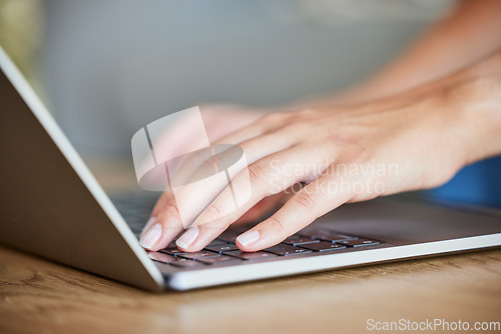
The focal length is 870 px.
Can you see whether the spot at [411, 170] or the laptop keyboard at pixel [229, 248] is farther from the camera? Tell me briefly.
Answer:
The more distant is the spot at [411, 170].
does the camera sit more than 390 mm from the spot at [353, 183]
Answer:
Yes
Does the spot at [365, 258] appear closer to the camera than the spot at [376, 138] in this picture?
Answer:
Yes
How distant is the spot at [365, 258] from the laptop keyboard at pixel [229, 248], in millimetres? Tell me briefly.
Answer:
Straight line: 87 mm.
Please estimate how far the spot at [411, 170] lies from the spot at [353, 183]. I need it in millimetres. Tell me briefly.
Answer:
Just about 65 mm.
